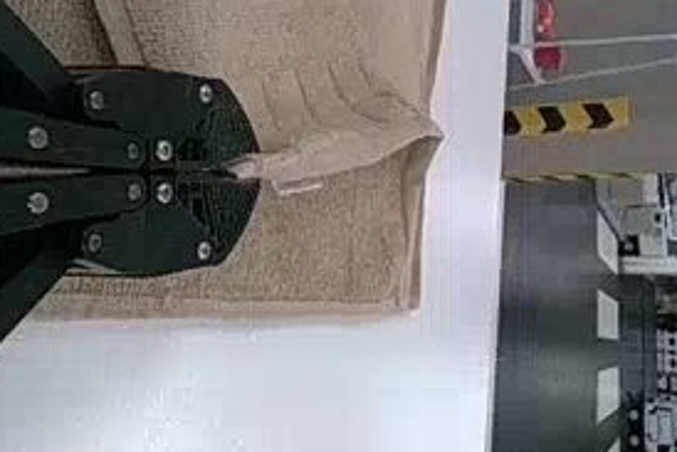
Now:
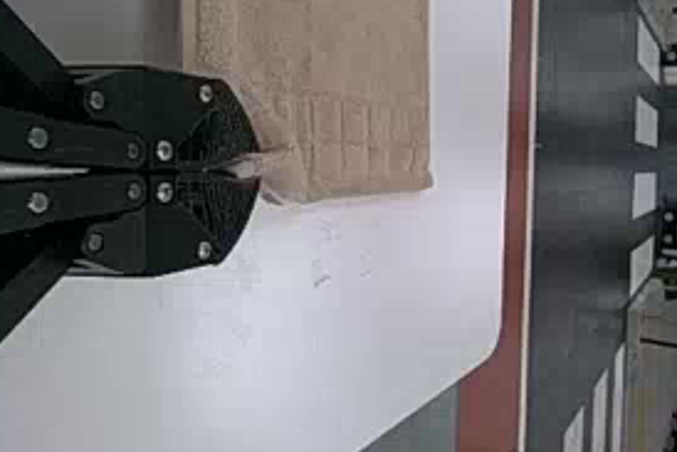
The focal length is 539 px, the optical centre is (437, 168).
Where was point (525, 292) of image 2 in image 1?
out of view
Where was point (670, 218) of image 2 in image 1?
[635, 416]
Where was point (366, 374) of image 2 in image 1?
out of view
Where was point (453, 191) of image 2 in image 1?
out of view
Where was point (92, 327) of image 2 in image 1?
out of view
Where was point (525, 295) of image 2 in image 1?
out of view
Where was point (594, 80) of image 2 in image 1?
[556, 278]
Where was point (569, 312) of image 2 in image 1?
out of view
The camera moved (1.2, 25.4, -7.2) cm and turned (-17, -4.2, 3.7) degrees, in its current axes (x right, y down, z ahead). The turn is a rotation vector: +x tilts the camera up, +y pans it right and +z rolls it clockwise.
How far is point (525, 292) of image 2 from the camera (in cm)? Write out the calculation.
Match in image 1: out of view, so can't triangulate
Depth by eye ~ 318.0 cm
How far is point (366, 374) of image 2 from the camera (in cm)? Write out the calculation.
Match in image 1: out of view, so can't triangulate
Depth by eye ~ 43.4 cm
